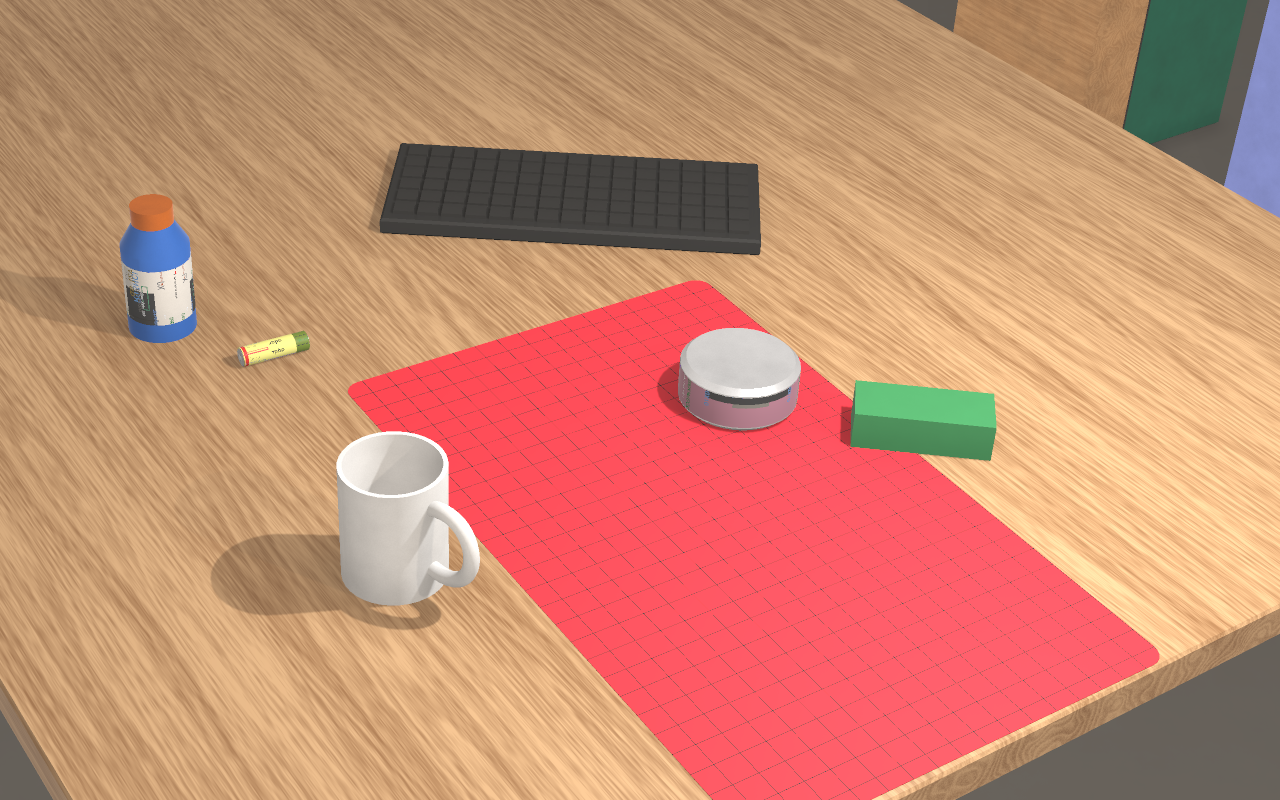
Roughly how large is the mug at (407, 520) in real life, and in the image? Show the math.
Physical size: about 10.4 cm
Endpoints: (402, 432), (412, 602)
Size in the image = sqrt((412 - 402)^2 + (602 - 432)^2) = 170 px
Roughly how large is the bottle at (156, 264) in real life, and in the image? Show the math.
Physical size: about 10.8 cm
Endpoints: (149, 194), (164, 342)
Size in the image = sqrt((164 - 149)^2 + (342 - 194)^2) = 149 px
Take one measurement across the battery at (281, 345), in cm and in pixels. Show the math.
Physical size: about 5.2 cm
Endpoints: (238, 357), (308, 339)
Size in the image = sqrt((308 - 238)^2 + (357 - 339)^2) = 72 px
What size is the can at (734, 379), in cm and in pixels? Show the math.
Physical size: about 8.3 cm
Endpoints: (679, 379), (799, 379)
Size in the image = 799 - 679 = 120 px
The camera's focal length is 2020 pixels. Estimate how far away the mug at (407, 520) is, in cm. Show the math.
Depth = focal length * physical size / size in the image = 2020 * 10.4 / 170 = 123.6 cm
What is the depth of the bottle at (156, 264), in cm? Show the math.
Depth = focal length * physical size / size in the image = 2020 * 10.8 / 149 = 146.4 cm
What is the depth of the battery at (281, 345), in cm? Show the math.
Depth = focal length * physical size / size in the image = 2020 * 5.2 / 72 = 145.9 cm
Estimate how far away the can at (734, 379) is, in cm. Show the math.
Depth = focal length * physical size / size in the image = 2020 * 8.3 / 120 = 139.7 cm
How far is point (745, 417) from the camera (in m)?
1.394
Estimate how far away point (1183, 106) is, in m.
3.826
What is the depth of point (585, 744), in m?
1.148
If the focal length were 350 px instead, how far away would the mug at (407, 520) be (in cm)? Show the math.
Depth = focal length * physical size / size in the image = 350 * 10.4 / 170 = 21.4 cm
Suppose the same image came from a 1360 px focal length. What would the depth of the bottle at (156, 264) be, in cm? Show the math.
Depth = focal length * physical size / size in the image = 1360 * 10.8 / 149 = 98.6 cm
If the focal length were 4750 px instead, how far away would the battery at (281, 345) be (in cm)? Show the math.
Depth = focal length * physical size / size in the image = 4750 * 5.2 / 72 = 343.1 cm
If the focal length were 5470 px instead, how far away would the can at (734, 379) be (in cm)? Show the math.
Depth = focal length * physical size / size in the image = 5470 * 8.3 / 120 = 378.3 cm
